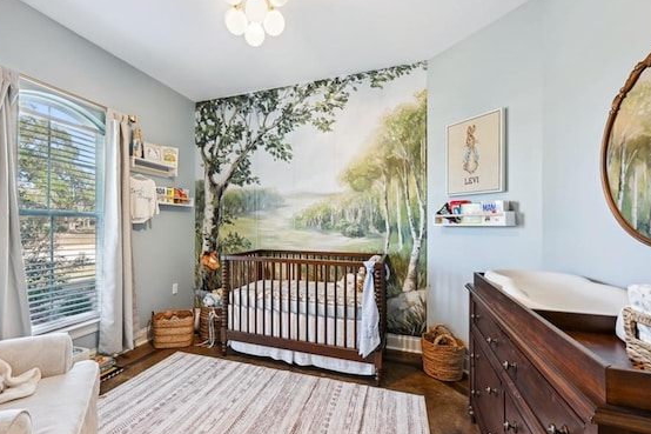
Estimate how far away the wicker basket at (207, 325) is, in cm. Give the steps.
Opposite edges: (210, 307), (208, 342)
True size ≈ 35.9 cm
Size in the image = √((210 - 208)² + (342 - 307)²) = 35 px
Focal length ≈ 310 px
Distance = focal length × true size / size in the image = 310 × 35.9 / 35 = 318.0 cm
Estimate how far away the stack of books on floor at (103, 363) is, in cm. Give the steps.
Opposite edges: (98, 368), (115, 360)
True size ≈ 15.1 cm
Size in the image = √((115 - 98)² + (368 - 360)²) = 19 px
Distance = focal length × true size / size in the image = 310 × 15.1 / 19 = 246.4 cm
